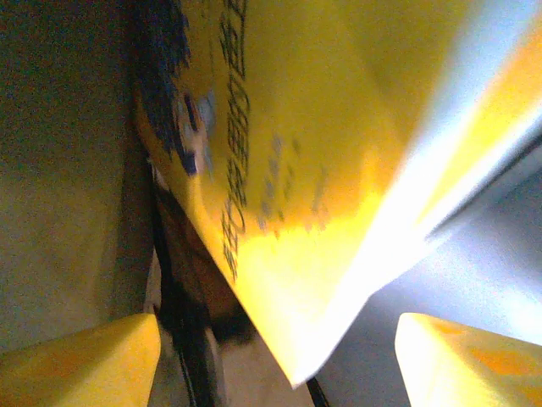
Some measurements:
The nearer to the camera, of the spot at x=525, y=277 and the spot at x=527, y=373, is the spot at x=527, y=373.
From the viewpoint of this photo, the spot at x=500, y=217 is 4.2 inches away.
Of the spot at x=450, y=380 and the spot at x=418, y=303, the one nearer the lens is the spot at x=450, y=380.
The direct distance between the spot at x=527, y=373 and the spot at x=418, y=303 works out to 3.3 inches.
A straight line from the spot at x=510, y=266 to the spot at x=500, y=217 would be 0.7 inches long.
